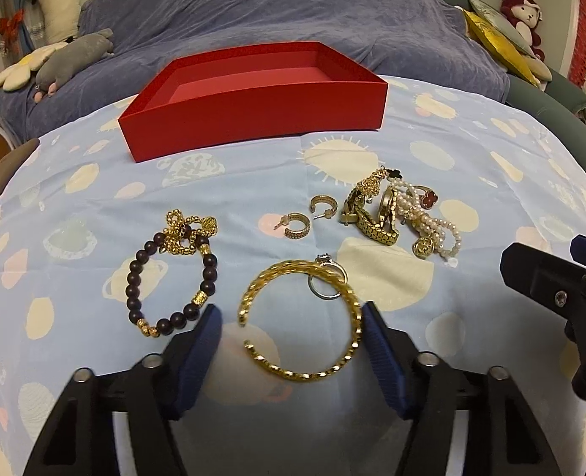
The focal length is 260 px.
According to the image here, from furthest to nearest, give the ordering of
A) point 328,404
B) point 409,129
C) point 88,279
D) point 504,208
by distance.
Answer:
point 409,129
point 504,208
point 88,279
point 328,404

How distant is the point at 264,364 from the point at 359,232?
0.10m

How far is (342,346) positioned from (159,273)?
107mm

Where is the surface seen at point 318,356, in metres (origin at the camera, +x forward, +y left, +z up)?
(0.109, -0.011, -0.053)

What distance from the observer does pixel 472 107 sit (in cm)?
32.7

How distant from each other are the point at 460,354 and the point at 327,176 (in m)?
0.14

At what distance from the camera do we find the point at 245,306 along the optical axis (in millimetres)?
123

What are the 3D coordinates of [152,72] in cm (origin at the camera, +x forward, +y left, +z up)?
(63.1, 45.2, 53.6)

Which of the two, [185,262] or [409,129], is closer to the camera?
[185,262]

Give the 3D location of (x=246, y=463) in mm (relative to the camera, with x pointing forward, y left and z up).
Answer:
(77, 19, -92)

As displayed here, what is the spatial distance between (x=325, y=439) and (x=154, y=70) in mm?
947

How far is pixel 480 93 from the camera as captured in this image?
0.74m

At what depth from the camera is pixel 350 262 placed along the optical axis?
0.14 metres

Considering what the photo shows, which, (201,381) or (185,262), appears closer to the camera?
(201,381)

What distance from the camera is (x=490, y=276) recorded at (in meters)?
0.13

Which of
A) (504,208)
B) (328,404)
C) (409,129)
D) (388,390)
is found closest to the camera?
(388,390)

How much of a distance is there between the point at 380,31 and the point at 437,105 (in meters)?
0.80

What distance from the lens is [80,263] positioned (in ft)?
0.45

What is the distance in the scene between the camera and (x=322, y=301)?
127mm

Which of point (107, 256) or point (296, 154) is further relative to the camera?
point (296, 154)

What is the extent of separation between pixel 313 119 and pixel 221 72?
25.2 cm

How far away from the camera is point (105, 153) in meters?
0.23

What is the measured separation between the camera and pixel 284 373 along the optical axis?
102 millimetres
